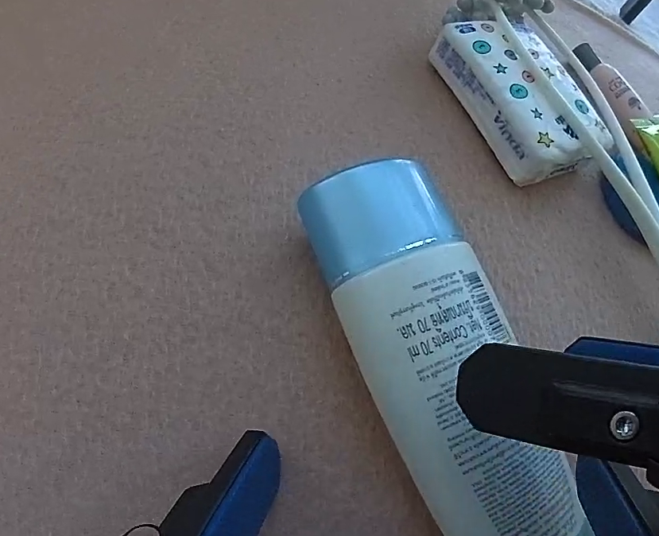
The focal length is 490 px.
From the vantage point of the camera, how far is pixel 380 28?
209 mm

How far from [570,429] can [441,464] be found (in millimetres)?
42

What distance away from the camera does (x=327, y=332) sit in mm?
141

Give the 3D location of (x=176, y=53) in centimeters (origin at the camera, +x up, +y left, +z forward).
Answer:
(8.3, 6.3, 17.3)

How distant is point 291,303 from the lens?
0.465 feet

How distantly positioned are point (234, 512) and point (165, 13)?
0.19 meters

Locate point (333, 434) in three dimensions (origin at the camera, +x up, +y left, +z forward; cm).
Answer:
(-4.5, 0.0, 12.8)

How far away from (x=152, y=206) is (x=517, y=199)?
0.444 ft

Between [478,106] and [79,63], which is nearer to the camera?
[79,63]

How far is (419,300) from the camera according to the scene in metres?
0.12

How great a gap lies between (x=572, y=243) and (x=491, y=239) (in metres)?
0.04

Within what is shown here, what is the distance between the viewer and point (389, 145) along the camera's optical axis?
0.583 ft

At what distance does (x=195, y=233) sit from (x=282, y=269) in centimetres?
2.9

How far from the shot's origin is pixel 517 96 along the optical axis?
0.562ft

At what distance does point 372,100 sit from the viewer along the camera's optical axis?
186 millimetres

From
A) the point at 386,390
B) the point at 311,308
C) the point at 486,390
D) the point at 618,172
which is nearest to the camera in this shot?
the point at 486,390

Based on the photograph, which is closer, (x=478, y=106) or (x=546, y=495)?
(x=546, y=495)

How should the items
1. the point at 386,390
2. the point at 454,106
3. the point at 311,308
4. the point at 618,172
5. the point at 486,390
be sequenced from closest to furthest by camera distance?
the point at 486,390
the point at 386,390
the point at 311,308
the point at 618,172
the point at 454,106

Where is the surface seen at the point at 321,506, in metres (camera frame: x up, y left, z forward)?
(-0.062, 0.004, 0.119)

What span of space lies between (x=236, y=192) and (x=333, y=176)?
0.04 meters

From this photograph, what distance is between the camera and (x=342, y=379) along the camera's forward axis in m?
0.14

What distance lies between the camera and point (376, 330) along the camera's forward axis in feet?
0.39

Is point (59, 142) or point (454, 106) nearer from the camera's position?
point (59, 142)
